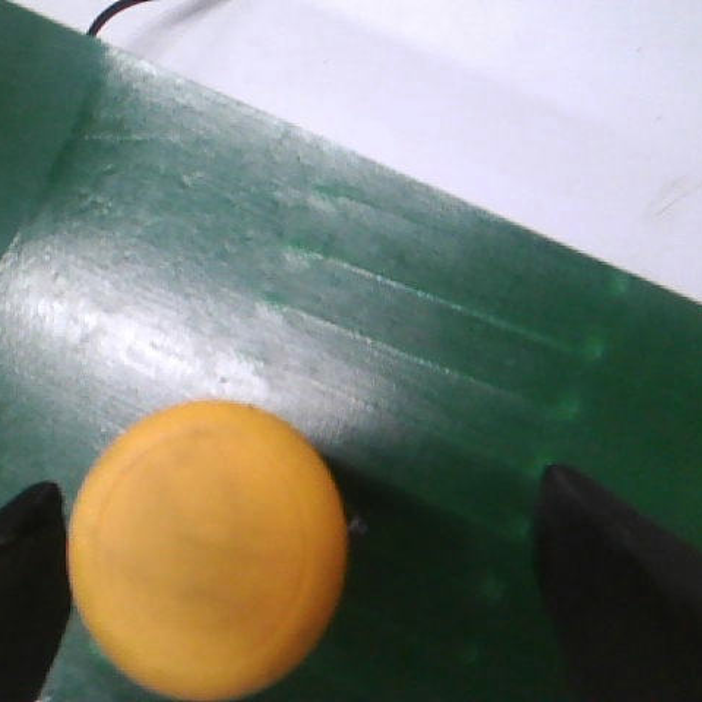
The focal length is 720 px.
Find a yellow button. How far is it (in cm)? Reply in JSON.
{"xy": [206, 527], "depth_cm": 9.6}
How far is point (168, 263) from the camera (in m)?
0.180
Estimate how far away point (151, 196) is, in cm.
18.3
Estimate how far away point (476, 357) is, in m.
0.172
